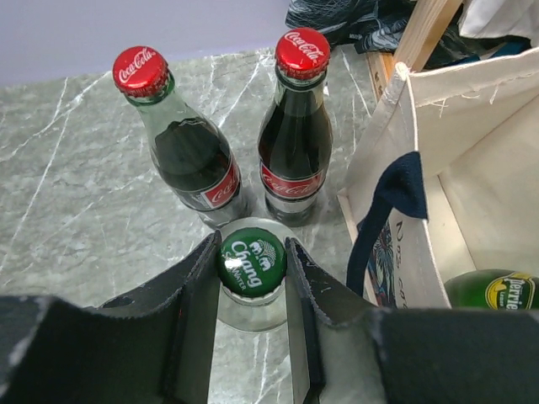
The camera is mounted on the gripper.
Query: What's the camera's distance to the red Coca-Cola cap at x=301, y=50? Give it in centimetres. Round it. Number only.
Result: 16
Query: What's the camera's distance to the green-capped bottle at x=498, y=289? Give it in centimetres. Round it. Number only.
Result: 29
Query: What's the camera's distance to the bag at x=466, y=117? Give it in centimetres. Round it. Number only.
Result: 25
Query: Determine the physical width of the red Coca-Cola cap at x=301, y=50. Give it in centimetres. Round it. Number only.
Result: 3
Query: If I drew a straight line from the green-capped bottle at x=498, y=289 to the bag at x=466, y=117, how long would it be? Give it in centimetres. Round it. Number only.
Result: 16
